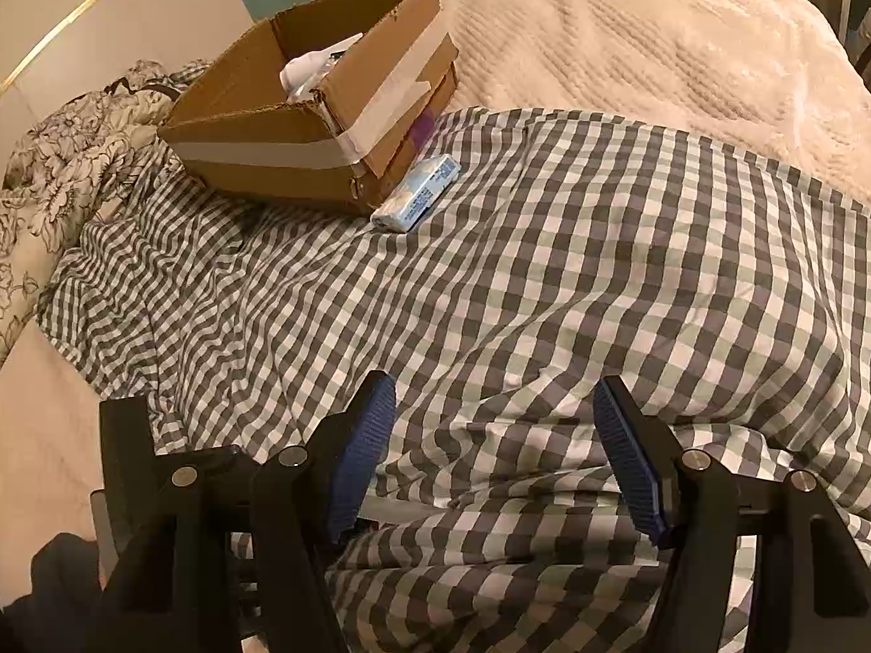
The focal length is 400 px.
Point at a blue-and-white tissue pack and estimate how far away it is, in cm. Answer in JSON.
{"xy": [426, 181], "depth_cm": 30.0}
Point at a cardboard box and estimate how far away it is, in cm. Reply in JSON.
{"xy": [337, 152], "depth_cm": 27.8}
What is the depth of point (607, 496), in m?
0.13
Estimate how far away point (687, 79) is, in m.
0.33
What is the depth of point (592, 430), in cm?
16.3
